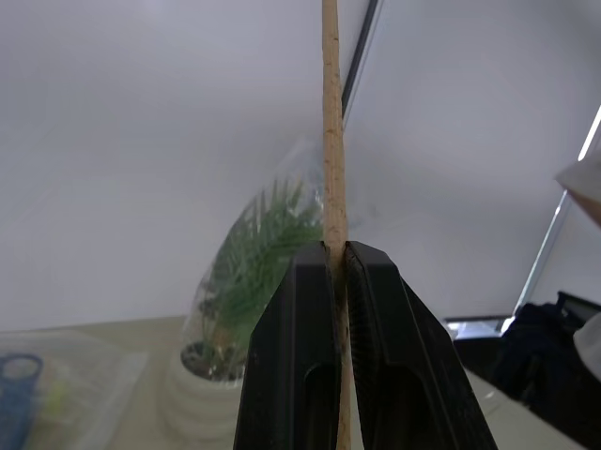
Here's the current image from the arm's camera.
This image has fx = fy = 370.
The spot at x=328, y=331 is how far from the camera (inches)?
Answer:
2.4 inches
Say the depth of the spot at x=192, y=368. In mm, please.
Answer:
420 millimetres
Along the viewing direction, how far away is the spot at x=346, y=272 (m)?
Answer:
0.089 metres
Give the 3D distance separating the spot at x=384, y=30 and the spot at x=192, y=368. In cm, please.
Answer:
72.2 centimetres
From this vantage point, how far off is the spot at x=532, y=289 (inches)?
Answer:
48.9 inches
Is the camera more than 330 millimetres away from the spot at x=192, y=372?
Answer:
yes
